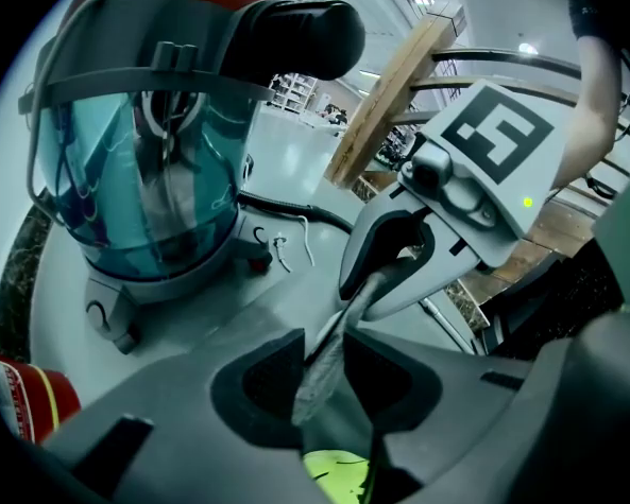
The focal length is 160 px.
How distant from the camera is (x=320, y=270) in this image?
1.419ft

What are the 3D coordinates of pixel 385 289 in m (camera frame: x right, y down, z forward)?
(0.054, 0.029, 0.116)

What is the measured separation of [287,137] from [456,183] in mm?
1645

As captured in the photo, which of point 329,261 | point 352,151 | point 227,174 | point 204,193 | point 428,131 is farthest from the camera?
point 352,151

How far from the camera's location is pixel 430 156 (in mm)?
80

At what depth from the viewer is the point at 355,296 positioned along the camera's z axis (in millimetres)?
131

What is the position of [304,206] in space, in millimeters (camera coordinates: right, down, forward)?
(-37, -156, 534)

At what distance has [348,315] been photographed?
4.59 inches

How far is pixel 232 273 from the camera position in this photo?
33.1 centimetres

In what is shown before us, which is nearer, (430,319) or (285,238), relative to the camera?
(285,238)

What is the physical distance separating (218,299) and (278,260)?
169 mm

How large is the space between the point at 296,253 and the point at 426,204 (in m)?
0.361

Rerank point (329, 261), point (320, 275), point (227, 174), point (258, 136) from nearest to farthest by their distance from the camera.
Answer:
point (227, 174) → point (320, 275) → point (329, 261) → point (258, 136)

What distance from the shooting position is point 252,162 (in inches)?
24.92

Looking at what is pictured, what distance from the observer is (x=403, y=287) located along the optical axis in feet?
0.347

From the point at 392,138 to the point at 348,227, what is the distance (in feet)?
14.723

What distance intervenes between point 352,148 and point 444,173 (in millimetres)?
856

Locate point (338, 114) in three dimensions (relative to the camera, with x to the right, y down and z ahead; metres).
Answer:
(0.729, -4.647, 4.375)

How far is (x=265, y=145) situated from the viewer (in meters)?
0.928

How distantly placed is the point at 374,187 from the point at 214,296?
3.049 feet

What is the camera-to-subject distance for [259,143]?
922mm

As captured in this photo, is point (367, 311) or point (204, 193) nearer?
point (367, 311)

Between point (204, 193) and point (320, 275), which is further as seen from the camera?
point (320, 275)
